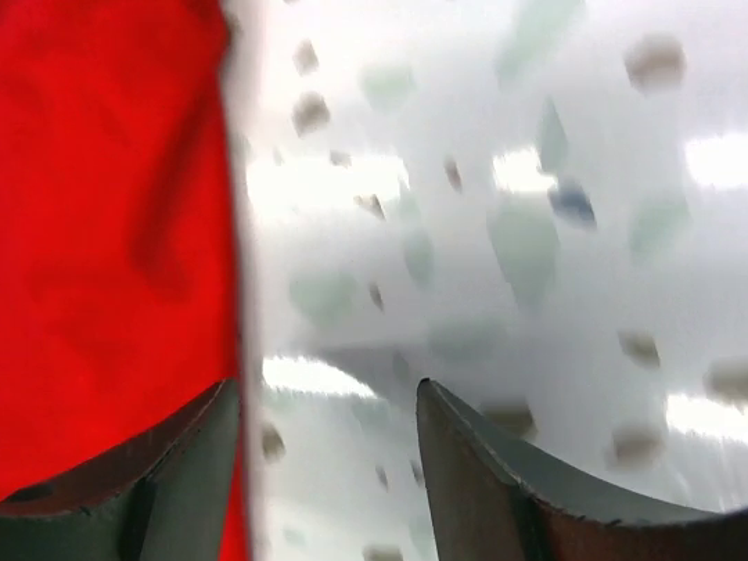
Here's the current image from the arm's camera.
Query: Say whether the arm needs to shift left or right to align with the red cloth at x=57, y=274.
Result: left
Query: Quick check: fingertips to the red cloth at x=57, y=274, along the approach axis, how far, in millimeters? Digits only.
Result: 57
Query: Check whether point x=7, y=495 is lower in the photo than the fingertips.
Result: yes
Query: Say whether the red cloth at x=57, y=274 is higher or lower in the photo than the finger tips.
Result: higher
